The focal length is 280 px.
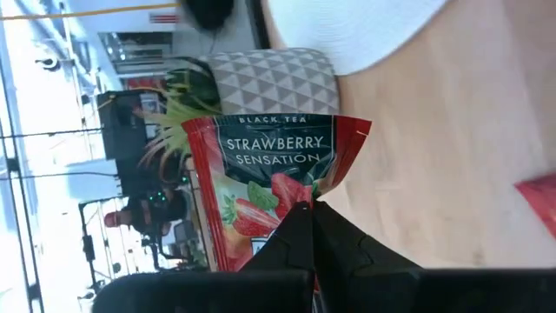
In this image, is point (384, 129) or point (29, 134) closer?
point (384, 129)

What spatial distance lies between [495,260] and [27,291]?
144.52 inches

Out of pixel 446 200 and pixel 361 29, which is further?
pixel 361 29

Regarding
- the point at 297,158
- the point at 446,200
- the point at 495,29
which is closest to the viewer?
the point at 297,158

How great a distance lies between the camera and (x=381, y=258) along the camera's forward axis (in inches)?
2.42

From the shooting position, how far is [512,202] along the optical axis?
0.164 meters

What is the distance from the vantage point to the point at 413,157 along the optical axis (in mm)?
226

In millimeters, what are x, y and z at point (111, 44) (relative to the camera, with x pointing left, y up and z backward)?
(2057, 1396, -3397)

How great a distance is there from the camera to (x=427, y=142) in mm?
210

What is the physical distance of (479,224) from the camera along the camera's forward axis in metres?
0.185

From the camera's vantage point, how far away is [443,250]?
21.4cm

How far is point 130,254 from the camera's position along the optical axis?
285.1cm

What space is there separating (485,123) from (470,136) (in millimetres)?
12

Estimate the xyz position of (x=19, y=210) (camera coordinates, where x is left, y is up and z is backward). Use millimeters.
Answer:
(2447, -482, -2614)

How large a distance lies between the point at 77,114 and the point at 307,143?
3.639 m

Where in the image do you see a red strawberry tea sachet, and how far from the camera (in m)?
[277, 169], 0.105 m

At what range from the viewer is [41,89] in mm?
2904

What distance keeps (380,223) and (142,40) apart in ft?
13.268
